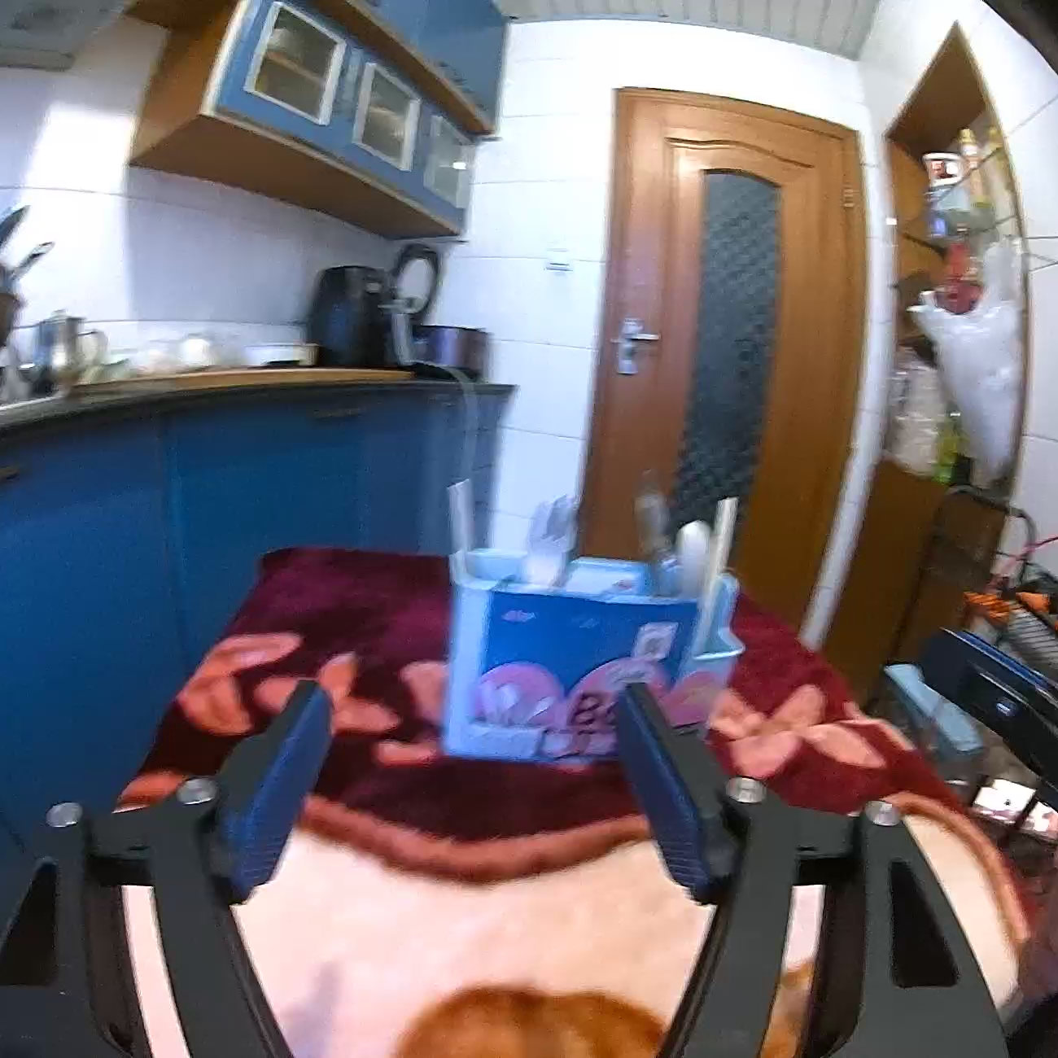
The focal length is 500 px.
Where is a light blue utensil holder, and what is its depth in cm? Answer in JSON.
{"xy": [539, 666], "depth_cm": 27.3}
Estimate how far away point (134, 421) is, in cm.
48.8
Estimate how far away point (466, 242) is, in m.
1.501
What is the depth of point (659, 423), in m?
1.447
